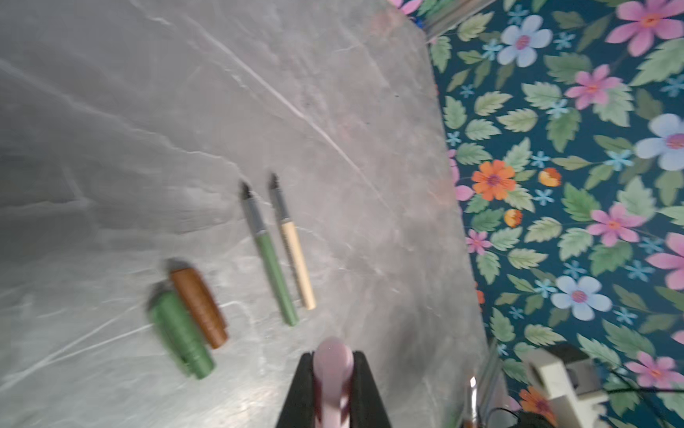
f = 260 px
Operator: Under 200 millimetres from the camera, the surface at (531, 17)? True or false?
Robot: False
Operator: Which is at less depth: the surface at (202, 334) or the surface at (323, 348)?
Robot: The surface at (323, 348)
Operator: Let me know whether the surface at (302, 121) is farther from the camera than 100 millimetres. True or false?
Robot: True
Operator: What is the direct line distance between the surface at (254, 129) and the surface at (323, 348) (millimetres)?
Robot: Roughly 207 millimetres
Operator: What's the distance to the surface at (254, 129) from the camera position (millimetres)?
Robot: Roughly 238 millimetres
